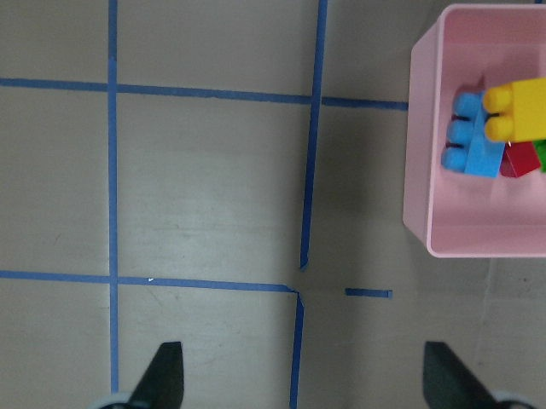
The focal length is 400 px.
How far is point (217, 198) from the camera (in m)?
0.493
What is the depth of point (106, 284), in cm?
51.1
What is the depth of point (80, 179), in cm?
48.6
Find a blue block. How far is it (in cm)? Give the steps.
Location: (476, 157)
Edges: (468, 174), (482, 108)
Size in pixels = √((482 - 468)² + (174 - 108)²) = 67 px
Physical size ≈ 7.4 cm
Distance from the camera = focal length · physical size / size in pixels = 400 · 7.4 / 67 = 44.2 cm
